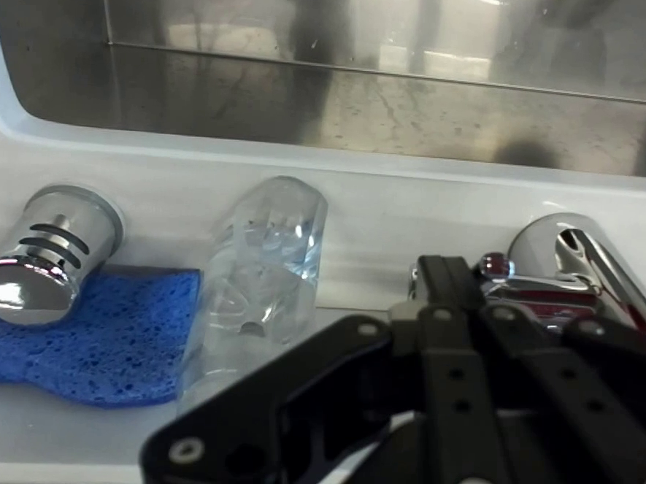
<question>I'd like the distance from the camera to the chrome cap. I need it in meters.</question>
<answer>0.22 m</answer>
<question>I'd like the distance from the camera to the blue sponge. I need it in meters.</question>
<answer>0.24 m</answer>
<question>Would you mind estimating how wide the chrome cap is? I need it in meters.</question>
<answer>0.04 m</answer>
<question>How long would the chrome cap be if I held it up to a ruler? I need it in meters.</question>
<answer>0.07 m</answer>
